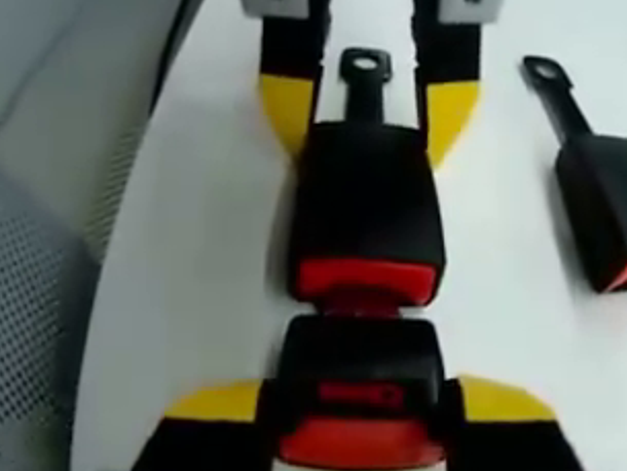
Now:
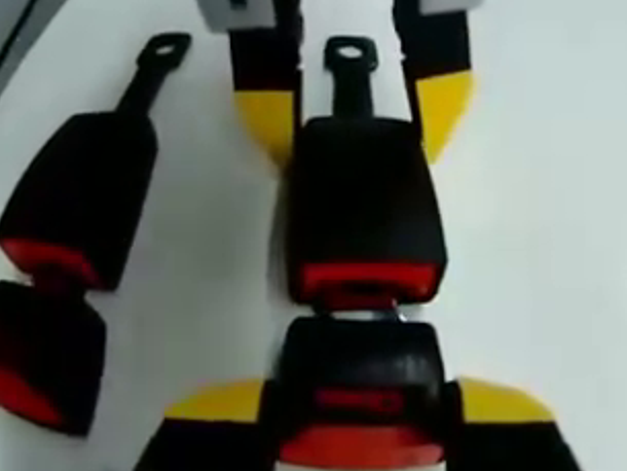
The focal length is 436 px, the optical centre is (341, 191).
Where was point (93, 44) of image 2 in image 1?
hidden
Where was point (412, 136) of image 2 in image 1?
moved
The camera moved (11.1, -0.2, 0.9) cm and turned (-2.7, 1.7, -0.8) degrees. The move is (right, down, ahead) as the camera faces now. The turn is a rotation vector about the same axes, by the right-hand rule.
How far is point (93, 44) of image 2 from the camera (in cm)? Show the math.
Match in image 1: hidden, so can't triangulate
Depth ≈ 22.8 cm
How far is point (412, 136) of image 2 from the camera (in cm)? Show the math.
Match in image 1: it moved, so can't triangulate
Depth ≈ 15.9 cm
